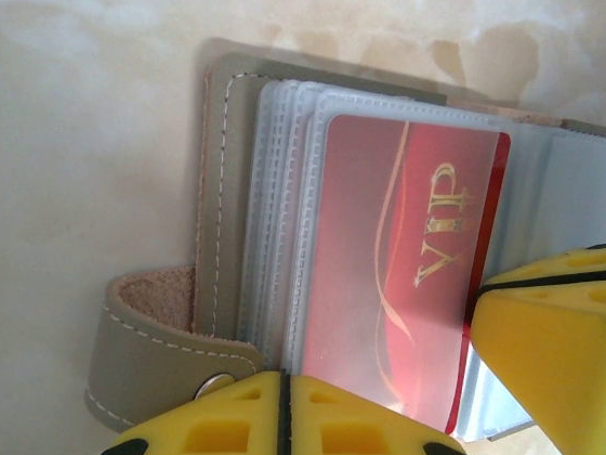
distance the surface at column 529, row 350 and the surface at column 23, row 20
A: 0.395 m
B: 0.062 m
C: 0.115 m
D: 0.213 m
C

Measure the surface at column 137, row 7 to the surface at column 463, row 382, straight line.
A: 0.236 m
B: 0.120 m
B

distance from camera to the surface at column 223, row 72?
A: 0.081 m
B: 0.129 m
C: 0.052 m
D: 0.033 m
A

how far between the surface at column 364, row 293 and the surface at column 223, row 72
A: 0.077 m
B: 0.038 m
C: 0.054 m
C

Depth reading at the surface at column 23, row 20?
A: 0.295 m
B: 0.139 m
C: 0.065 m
C

